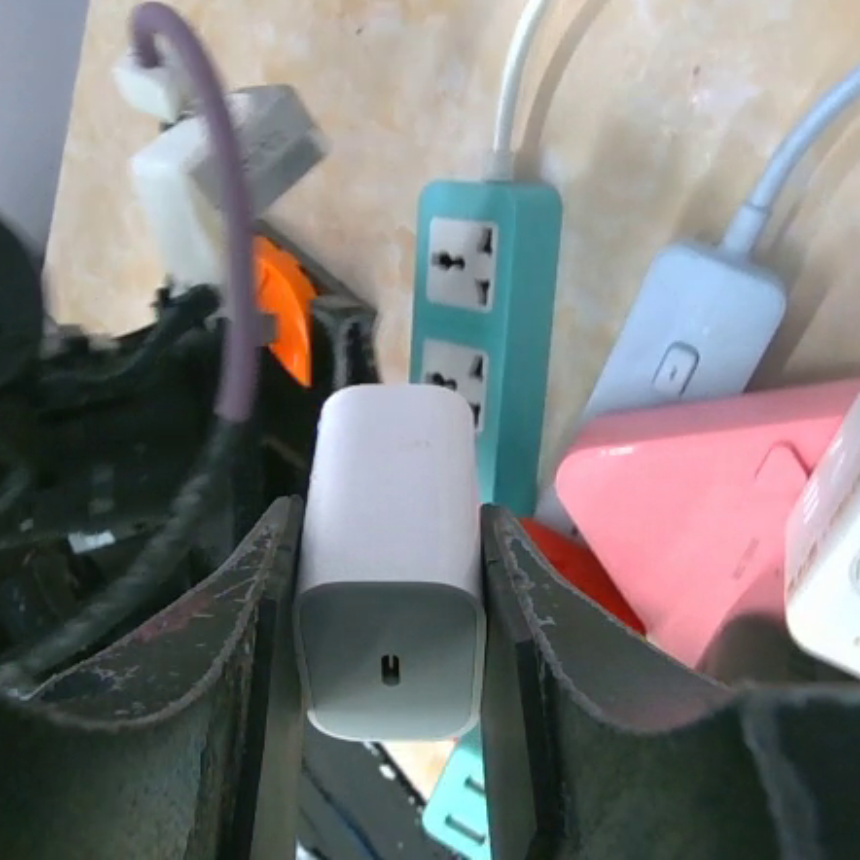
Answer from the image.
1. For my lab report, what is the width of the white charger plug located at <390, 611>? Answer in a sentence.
The breadth of the white charger plug located at <390, 611> is about 2.5 cm.
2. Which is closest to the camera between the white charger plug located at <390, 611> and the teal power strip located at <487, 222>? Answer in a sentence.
Of the white charger plug located at <390, 611> and the teal power strip located at <487, 222>, the one in front from the camera's view is the white charger plug.
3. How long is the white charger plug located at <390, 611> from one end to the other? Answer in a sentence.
The longest side of the white charger plug located at <390, 611> is approximately 5.5 cm.
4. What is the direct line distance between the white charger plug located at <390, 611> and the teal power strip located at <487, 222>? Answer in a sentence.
The estimated distance from the teal power strip located at <487, 222> to the white charger plug located at <390, 611> is 22.9 cm.
